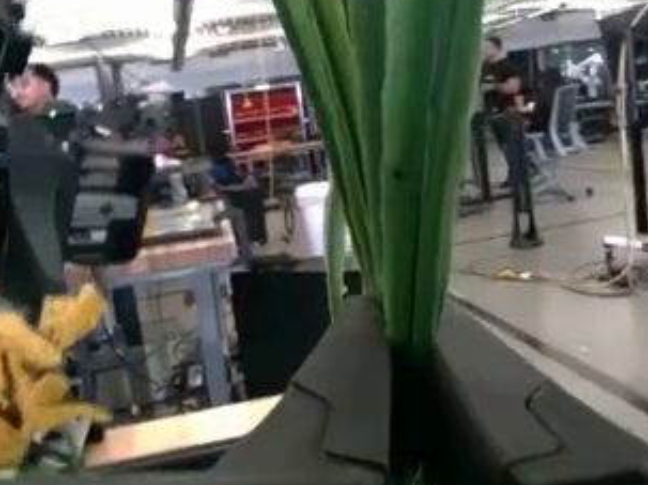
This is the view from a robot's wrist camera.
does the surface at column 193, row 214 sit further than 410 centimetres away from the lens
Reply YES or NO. NO
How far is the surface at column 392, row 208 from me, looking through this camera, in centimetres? It's 9.2 centimetres away.
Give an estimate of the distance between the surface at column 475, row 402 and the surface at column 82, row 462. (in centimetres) Around 59.7 centimetres.
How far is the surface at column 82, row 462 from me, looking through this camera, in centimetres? Its depth is about 59.6 centimetres.
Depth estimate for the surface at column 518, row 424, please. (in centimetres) Its depth is about 6.5 centimetres.
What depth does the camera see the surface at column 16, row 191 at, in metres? 0.260 metres from the camera.
